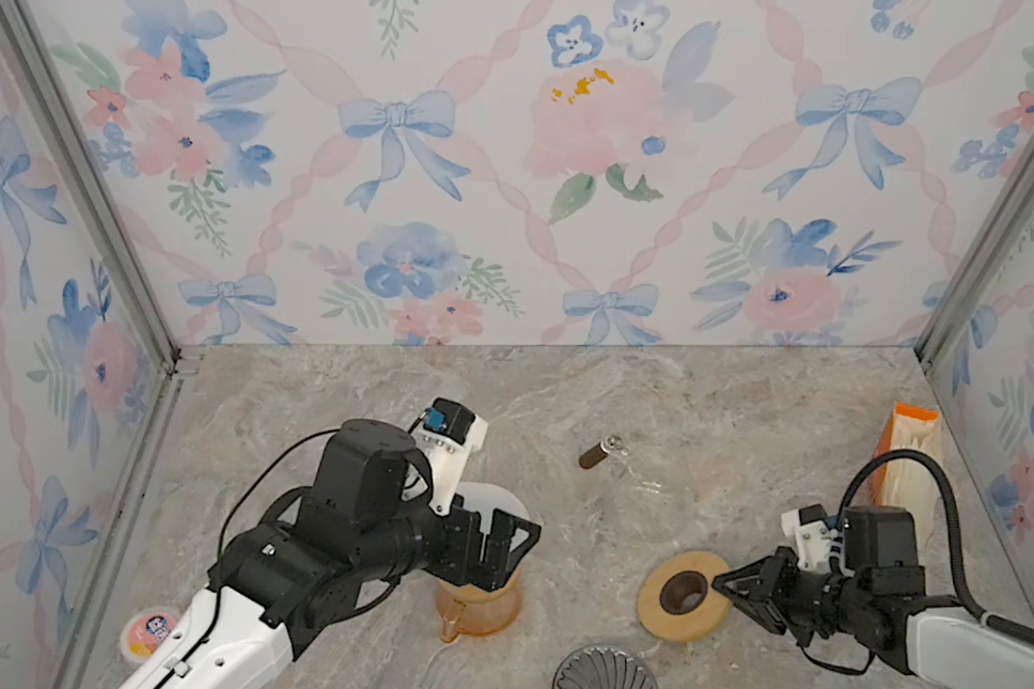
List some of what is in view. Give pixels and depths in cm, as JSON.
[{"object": "clear glass carafe wooden handle", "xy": [596, 451], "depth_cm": 101.1}]
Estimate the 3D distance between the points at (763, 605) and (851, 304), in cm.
60.3
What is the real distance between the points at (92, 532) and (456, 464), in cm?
65.3
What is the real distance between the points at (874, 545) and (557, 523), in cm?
40.7
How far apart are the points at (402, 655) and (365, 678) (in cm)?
4.9
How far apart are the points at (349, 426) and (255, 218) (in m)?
0.613
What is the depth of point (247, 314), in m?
1.216
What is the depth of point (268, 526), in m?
0.570
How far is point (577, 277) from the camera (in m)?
1.175
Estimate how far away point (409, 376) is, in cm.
120.0
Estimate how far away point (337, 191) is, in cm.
106.0
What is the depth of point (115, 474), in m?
1.141
